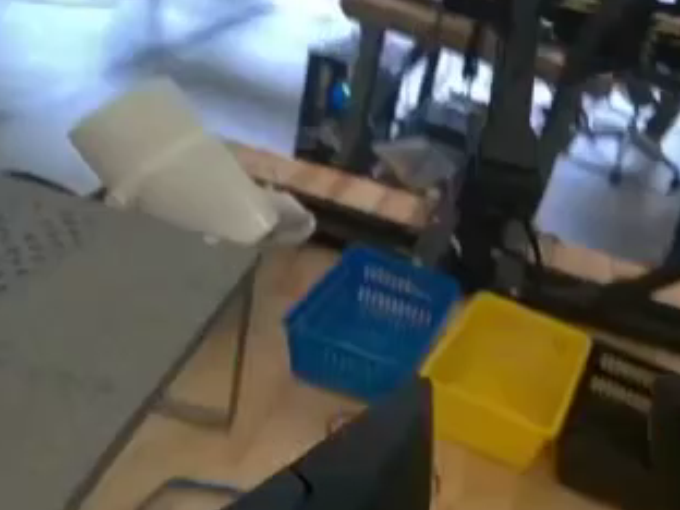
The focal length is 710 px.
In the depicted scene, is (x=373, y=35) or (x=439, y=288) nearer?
(x=439, y=288)

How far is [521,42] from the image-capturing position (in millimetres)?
436

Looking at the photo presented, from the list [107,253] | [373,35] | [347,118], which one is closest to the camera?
[107,253]

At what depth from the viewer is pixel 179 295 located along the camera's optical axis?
0.414 metres

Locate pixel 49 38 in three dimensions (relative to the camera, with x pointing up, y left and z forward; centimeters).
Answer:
(101.0, 132.4, 366.9)

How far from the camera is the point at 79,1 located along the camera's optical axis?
4.224 meters

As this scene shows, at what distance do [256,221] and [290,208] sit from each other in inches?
4.91

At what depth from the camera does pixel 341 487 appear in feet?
0.229

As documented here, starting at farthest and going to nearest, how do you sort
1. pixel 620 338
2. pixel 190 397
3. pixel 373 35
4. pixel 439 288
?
1. pixel 373 35
2. pixel 620 338
3. pixel 439 288
4. pixel 190 397

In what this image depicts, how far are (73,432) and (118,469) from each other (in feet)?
0.640

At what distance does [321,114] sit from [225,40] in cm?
165.1

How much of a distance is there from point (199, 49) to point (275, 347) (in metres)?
3.591

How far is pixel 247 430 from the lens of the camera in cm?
54.5

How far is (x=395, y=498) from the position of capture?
0.077 metres

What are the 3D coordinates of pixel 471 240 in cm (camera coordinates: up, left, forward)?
(1.5, -13.9, 73.2)

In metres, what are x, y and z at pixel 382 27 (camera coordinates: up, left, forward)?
(0.645, -0.127, 2.042)

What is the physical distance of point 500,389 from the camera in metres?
0.620

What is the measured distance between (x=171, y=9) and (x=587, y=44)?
4.400m

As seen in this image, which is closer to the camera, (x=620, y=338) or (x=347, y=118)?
(x=620, y=338)

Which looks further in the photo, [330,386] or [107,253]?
[330,386]

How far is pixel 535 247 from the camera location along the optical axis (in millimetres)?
754

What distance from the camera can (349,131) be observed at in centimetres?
234.9

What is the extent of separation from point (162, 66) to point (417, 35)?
77.15 inches
